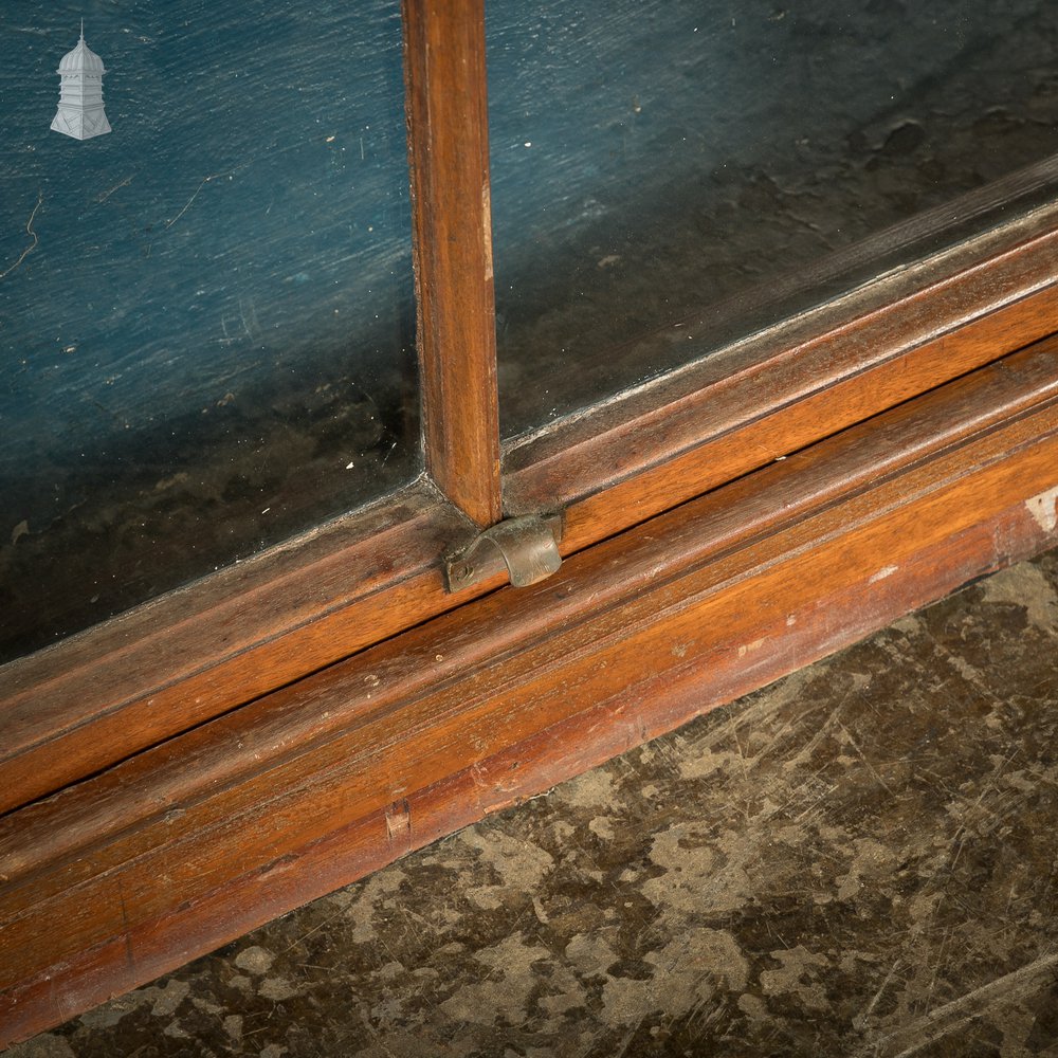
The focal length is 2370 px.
The maximum extent of the brass latch is roughly 0.05 metres.
